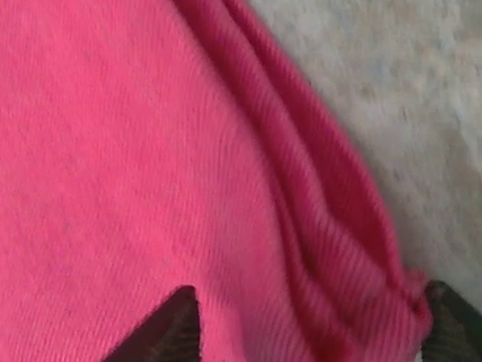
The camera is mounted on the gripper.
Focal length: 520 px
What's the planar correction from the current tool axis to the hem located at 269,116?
left by 0.008 meters / up by 0.032 meters

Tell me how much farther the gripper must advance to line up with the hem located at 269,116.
around 0.017 meters

